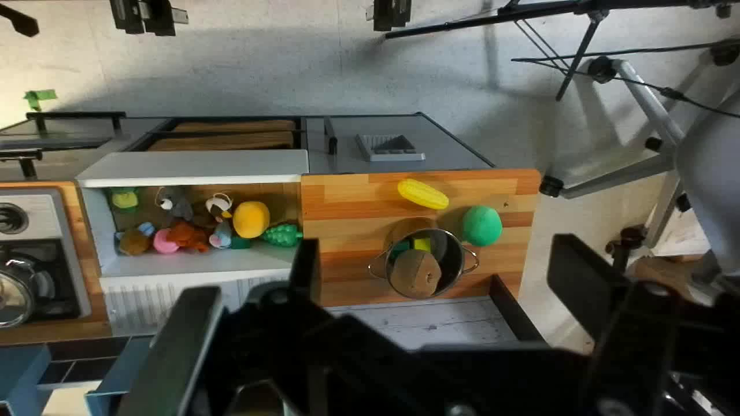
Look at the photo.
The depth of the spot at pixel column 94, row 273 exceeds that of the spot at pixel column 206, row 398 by 58.0 cm.
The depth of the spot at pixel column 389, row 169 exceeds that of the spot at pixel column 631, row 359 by 61.5 cm.
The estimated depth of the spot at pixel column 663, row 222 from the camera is 139.6 cm.
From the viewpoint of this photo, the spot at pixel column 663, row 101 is 133.6 cm away.
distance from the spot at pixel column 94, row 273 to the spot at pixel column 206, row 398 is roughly 70.7 cm
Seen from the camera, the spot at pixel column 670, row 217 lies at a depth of 137.6 cm.
